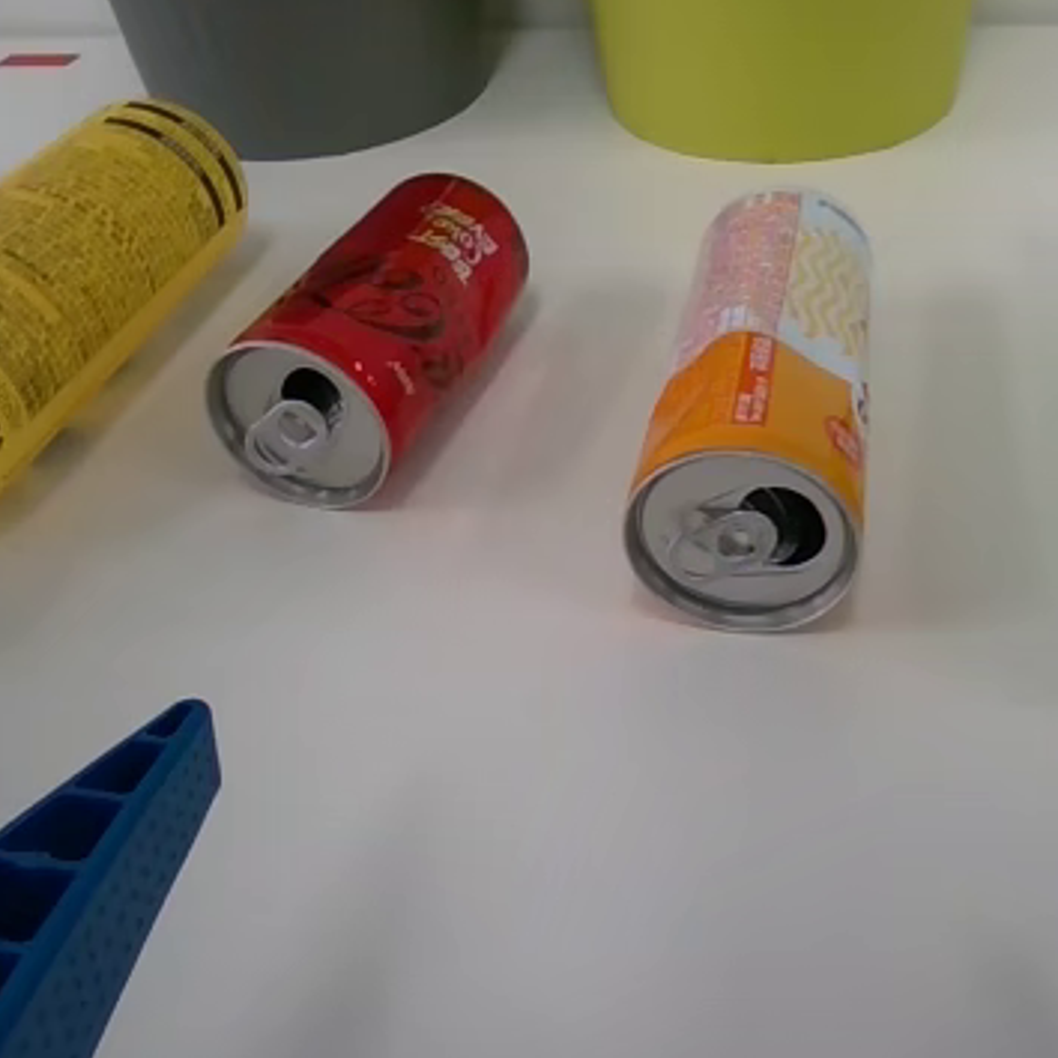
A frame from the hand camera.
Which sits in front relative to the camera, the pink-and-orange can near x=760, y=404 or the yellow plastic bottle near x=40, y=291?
I'd say the pink-and-orange can.

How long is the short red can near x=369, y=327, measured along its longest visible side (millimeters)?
I'd say 111 millimeters.

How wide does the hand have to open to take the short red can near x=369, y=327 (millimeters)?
52 millimeters, roughly.

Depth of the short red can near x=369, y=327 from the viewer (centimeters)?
Depth: 30.3 centimeters.

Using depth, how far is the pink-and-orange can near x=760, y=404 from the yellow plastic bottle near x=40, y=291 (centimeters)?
Somewhere around 20.6 centimeters.

